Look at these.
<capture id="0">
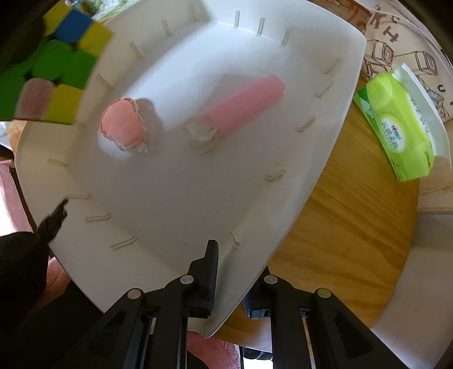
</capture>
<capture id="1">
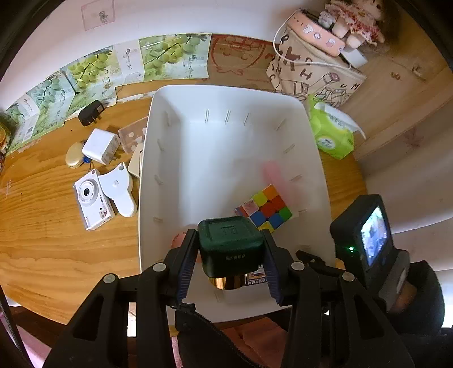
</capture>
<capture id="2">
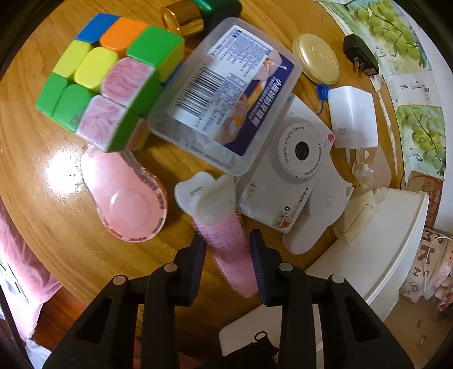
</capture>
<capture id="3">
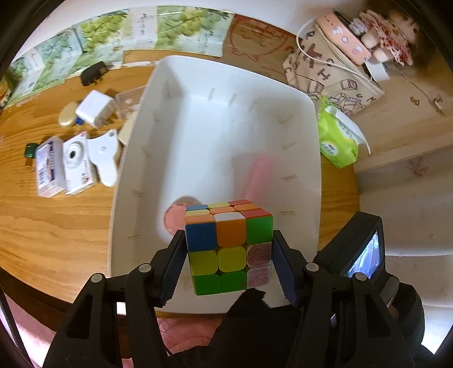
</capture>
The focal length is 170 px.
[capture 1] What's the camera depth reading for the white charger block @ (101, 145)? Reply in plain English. That's 9.0 inches.
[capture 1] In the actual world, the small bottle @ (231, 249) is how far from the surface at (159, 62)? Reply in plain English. About 16.7 inches, straight-line.
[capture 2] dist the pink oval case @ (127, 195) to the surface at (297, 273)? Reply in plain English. My estimate is 4.0 inches.
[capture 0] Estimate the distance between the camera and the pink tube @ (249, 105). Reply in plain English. 5.3 inches.
